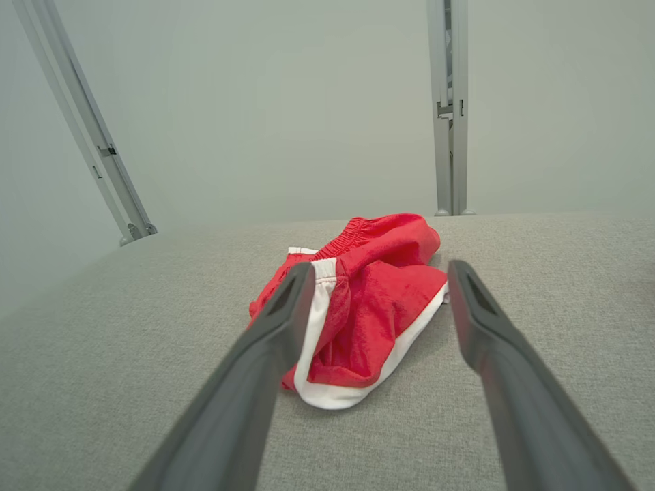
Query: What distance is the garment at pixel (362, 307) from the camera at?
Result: 260 millimeters.
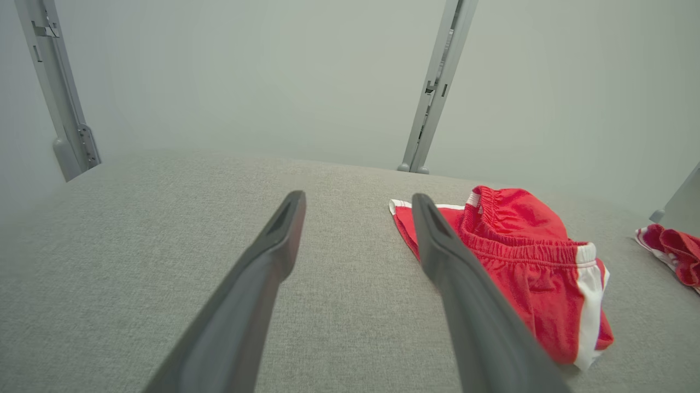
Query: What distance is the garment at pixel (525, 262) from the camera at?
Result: 218 millimeters.
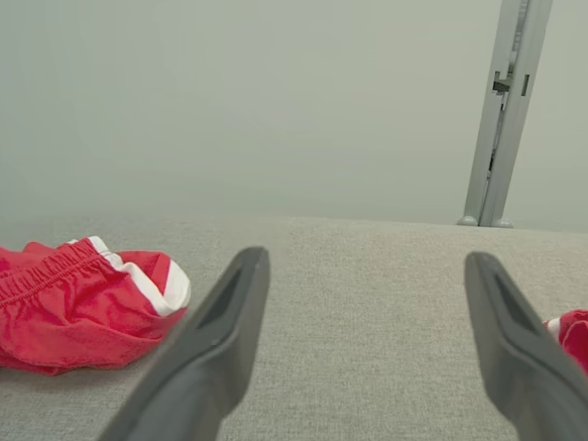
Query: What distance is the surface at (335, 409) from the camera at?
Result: 284 millimeters.
